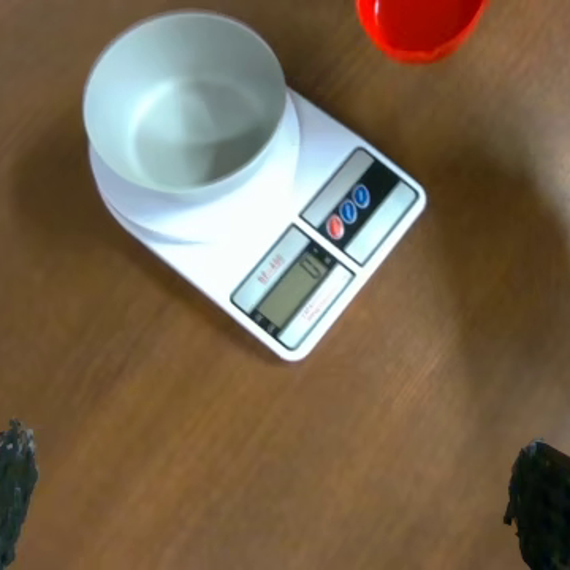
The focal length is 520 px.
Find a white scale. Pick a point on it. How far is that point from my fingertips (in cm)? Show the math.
Where the fingertips would meet: pixel (275, 467), depth ≈ 9.5 cm
White scale: pixel (282, 246), depth ≈ 34.3 cm
Ahead = object depth - fingertip depth = 34.3 - 9.5 = 24.8 cm
Right of the fingertips ≈ 0.2 cm
Down from the fingertips ≈ -6.0 cm
Straight-line distance = √(ahead² + right² + down²) = √(24.8² + 0.2² + (-6.0)²) = 25.5 cm
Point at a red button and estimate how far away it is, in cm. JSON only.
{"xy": [334, 227], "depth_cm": 34.8}
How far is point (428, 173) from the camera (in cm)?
37.5
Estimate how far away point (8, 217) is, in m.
0.380
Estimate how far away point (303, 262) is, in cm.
34.2
